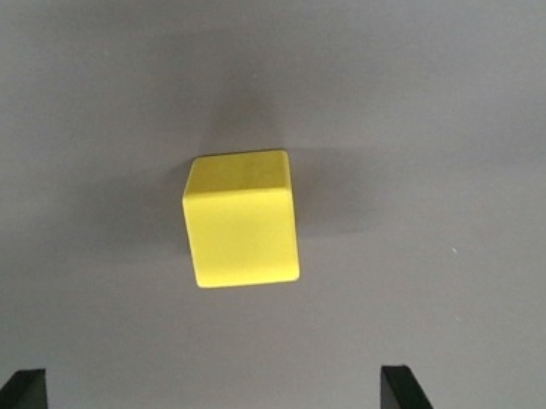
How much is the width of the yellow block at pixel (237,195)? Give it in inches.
Around 2.0 inches.
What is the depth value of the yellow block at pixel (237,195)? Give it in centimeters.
Around 26.1 centimeters.
